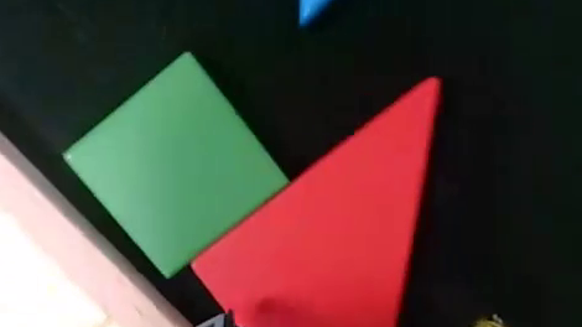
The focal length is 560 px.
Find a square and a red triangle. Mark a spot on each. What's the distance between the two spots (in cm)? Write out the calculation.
Square: at (173, 161), depth: about 12.1 cm
Red triangle: at (337, 292), depth: about 12.8 cm
Offset in the image plane: about 4.6 cm
Depth offset = 12.8 - 12.1 = 0.7 cm
Straight-line distance = sqrt(offset in the image plane^2 + depth offset^2) = sqrt(4.6^2 + 0.7^2) = 4.7 cm
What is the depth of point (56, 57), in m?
0.123
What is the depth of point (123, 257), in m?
0.130
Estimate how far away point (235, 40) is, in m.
0.121
